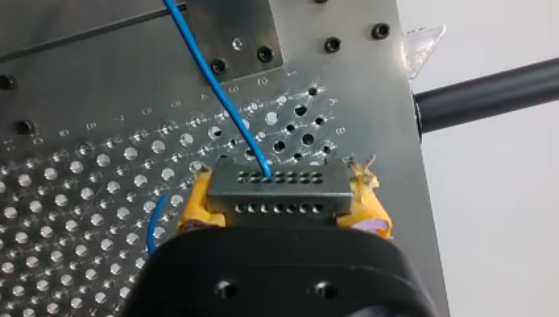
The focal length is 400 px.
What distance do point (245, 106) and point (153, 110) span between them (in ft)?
0.217

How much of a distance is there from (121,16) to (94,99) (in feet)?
0.200

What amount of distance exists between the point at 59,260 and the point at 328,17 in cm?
27.3

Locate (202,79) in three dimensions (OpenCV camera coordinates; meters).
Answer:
(-0.055, -0.063, 0.278)

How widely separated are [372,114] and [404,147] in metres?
0.034

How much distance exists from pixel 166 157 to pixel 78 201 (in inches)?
3.03

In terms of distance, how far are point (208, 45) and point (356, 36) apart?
0.329ft

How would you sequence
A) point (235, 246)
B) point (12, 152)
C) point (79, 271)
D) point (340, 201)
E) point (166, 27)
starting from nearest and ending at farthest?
point (235, 246), point (340, 201), point (166, 27), point (12, 152), point (79, 271)

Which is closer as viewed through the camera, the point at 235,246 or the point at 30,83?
the point at 235,246

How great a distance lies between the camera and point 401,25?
0.969 ft

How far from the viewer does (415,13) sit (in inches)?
11.68

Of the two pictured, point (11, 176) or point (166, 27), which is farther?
point (11, 176)

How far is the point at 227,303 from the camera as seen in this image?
73 millimetres

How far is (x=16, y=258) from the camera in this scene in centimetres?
31.4

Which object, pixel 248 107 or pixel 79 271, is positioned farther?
pixel 79 271

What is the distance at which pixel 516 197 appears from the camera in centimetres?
33.7

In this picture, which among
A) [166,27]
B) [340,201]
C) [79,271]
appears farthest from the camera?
[79,271]

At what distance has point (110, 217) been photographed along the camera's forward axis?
30.4 centimetres

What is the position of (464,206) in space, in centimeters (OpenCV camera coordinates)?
(15.6, 3.1, 33.8)

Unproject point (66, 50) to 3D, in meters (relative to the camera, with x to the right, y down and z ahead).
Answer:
(-0.148, -0.082, 0.276)

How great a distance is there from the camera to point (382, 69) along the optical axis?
275 mm

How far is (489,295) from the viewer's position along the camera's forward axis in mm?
350

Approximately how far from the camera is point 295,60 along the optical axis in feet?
0.899
